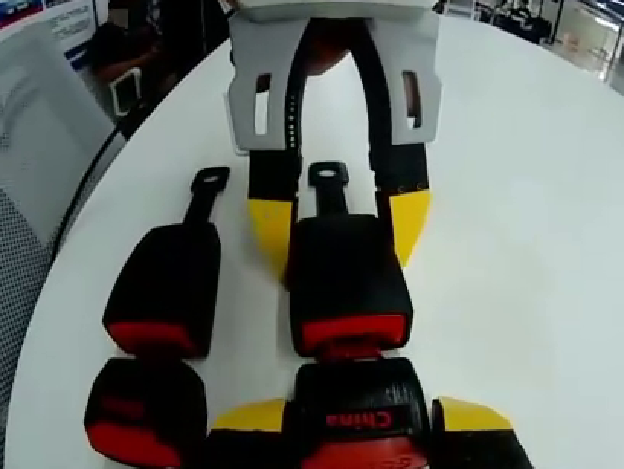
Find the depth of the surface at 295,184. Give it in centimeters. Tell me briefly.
I'd say 14.6 centimeters.
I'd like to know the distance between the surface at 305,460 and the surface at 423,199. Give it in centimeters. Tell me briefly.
approx 12.6 centimeters
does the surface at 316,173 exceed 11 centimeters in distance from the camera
yes
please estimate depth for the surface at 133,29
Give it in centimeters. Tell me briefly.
About 120.5 centimeters.
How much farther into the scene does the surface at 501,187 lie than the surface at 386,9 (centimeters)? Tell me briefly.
12.5 centimeters behind.
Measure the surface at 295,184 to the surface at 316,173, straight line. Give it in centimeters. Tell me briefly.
roughly 8.2 centimeters
